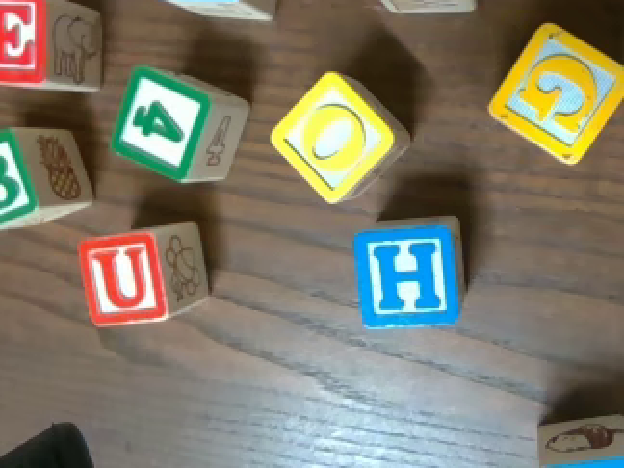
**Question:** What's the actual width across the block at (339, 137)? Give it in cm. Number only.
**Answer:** 3.2

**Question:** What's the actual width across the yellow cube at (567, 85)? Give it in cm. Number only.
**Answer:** 3.0

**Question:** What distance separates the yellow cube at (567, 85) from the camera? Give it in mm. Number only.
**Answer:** 175

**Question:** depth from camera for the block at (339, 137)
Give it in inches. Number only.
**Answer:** 7.5

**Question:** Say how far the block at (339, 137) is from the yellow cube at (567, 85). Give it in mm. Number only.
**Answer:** 68

